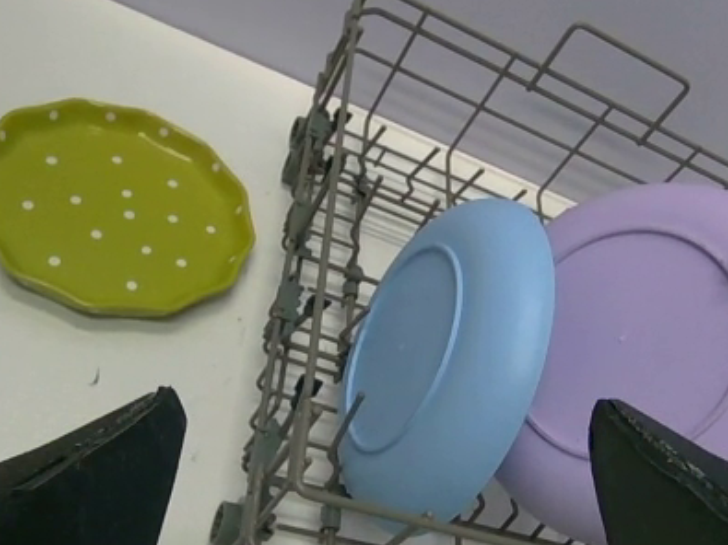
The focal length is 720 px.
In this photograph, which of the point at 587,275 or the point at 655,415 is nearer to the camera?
the point at 655,415

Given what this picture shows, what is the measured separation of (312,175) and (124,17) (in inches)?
9.64

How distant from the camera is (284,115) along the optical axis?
27.71 inches

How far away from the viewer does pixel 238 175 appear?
62.7 centimetres

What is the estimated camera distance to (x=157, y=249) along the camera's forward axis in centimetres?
53.8

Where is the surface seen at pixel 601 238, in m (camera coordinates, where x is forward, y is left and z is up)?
(0.384, -0.128, 0.018)

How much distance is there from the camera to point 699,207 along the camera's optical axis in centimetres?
36.0

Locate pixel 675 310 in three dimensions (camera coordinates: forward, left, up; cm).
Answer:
(33.9, -15.1, -1.8)

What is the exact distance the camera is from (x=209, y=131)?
645mm

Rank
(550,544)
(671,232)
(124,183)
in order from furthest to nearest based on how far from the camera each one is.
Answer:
(124,183) → (550,544) → (671,232)

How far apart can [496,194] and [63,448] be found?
26.34 inches

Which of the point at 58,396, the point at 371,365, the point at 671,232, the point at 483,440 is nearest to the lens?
the point at 483,440

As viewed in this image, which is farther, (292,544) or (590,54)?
(590,54)

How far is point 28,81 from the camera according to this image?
59.2 centimetres

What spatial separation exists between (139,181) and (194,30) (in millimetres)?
217

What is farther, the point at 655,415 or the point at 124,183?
the point at 124,183

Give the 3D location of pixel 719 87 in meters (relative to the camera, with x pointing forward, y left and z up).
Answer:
(0.718, -0.360, 0.187)

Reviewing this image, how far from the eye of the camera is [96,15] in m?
0.675

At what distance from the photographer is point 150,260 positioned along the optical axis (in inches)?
20.85

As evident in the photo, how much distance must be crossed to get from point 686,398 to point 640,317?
0.048 metres

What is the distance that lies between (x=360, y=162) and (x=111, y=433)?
554mm

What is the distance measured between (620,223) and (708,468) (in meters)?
0.299

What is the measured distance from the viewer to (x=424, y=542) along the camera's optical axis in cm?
48.2
